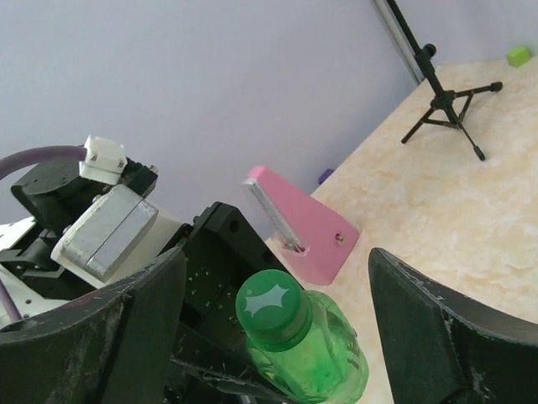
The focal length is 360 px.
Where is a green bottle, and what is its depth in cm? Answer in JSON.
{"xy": [303, 347], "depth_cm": 16.8}
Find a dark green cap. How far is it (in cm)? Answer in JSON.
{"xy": [273, 310], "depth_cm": 15.1}
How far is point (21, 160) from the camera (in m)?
0.17
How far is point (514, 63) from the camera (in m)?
0.66
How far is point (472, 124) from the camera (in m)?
0.62
